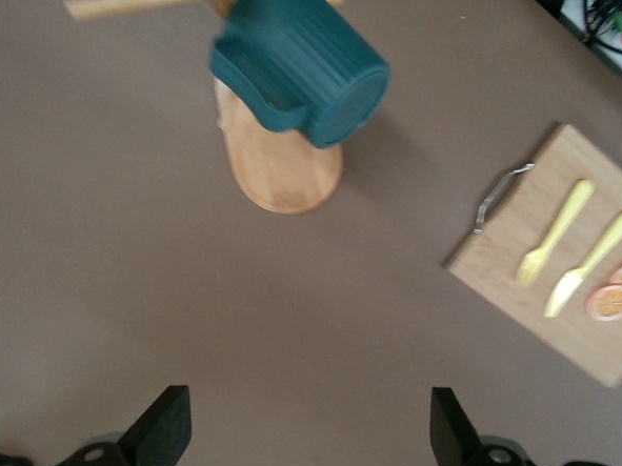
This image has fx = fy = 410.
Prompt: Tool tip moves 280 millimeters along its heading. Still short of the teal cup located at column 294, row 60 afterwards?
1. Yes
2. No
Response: 2.

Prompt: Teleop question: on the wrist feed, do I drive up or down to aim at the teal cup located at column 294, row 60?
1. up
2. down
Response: 1.

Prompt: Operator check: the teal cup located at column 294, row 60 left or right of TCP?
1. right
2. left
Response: 2.

